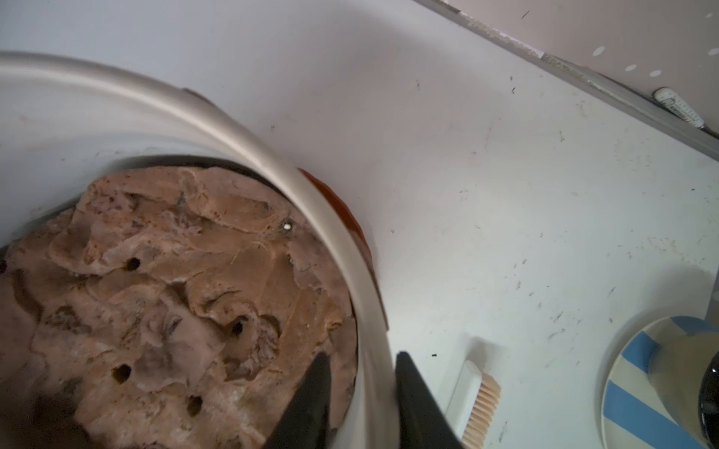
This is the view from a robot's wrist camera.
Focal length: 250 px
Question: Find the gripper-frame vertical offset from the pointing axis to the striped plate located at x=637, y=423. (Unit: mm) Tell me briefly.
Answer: The gripper should go 233 mm down.

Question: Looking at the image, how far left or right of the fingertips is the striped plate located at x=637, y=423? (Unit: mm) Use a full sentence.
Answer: With respect to the gripper tips, the lateral displacement of the striped plate located at x=637, y=423 is 315 mm right.

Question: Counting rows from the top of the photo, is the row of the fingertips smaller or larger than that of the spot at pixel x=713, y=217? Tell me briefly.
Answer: The row number is larger for the fingertips.

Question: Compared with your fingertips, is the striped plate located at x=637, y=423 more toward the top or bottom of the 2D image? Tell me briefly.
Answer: The striped plate located at x=637, y=423 is closer to the bottom edge than the fingertips.

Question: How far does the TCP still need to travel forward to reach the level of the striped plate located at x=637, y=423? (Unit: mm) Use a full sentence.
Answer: In the gripper's forward direction, the gap from the tips to the striped plate located at x=637, y=423 measures 101 mm.

